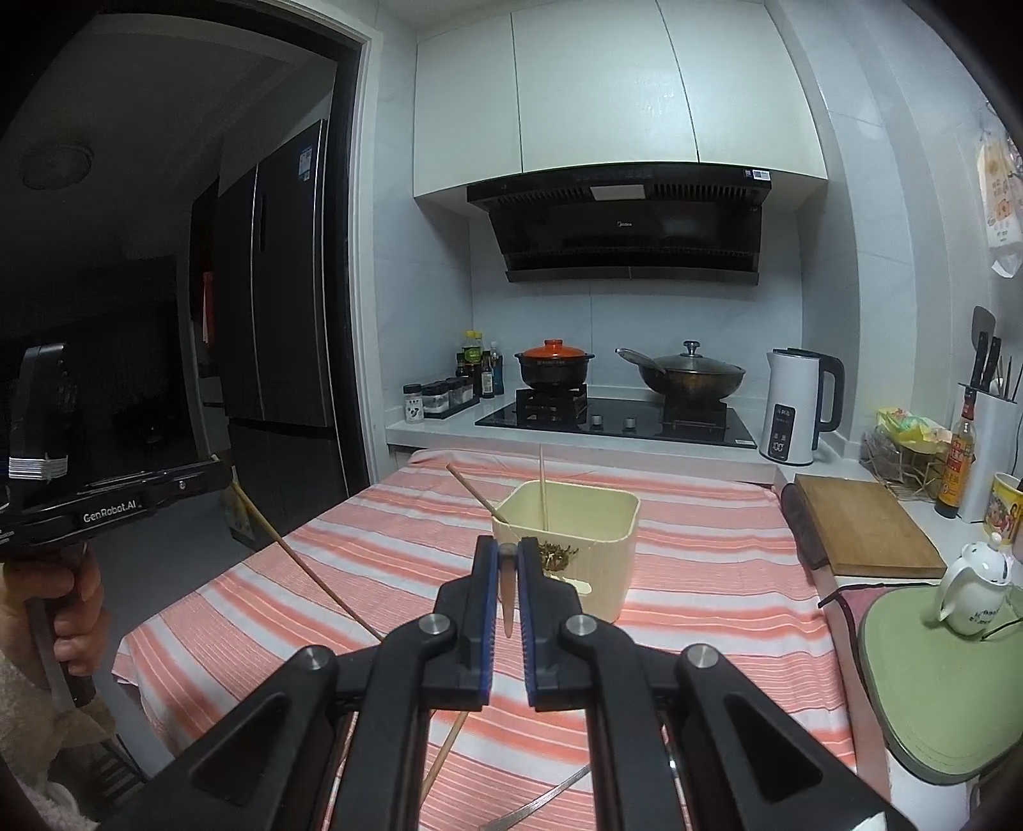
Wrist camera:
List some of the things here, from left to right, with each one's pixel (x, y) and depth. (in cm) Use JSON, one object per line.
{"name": "sauce bottle", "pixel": [487, 390], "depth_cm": 145.9}
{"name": "black pot", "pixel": [564, 372], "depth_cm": 112.7}
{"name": "black gas stove", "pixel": [573, 411], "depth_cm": 113.6}
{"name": "cream plastic container", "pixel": [601, 523], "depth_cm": 51.3}
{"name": "black range hood", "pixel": [671, 220], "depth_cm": 97.9}
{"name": "white electric kettle", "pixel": [793, 426], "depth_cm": 66.6}

